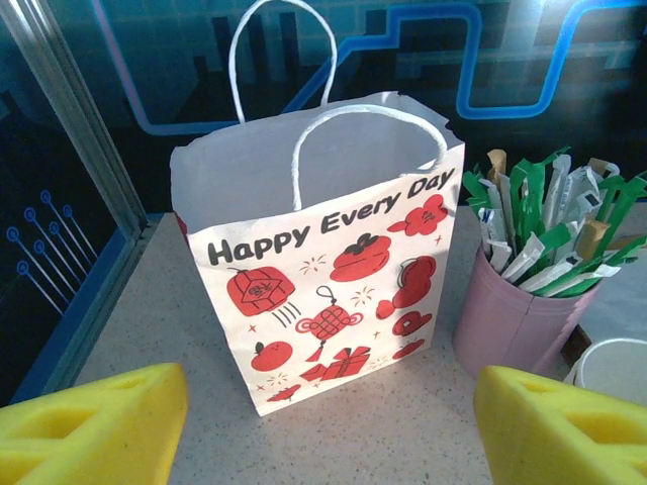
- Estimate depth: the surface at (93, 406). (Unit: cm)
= 7.0
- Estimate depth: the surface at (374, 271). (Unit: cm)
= 33.4
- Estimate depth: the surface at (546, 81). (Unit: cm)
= 53.3
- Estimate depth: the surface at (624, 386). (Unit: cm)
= 28.2
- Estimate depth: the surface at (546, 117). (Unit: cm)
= 56.7
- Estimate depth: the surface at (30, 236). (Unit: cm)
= 49.3
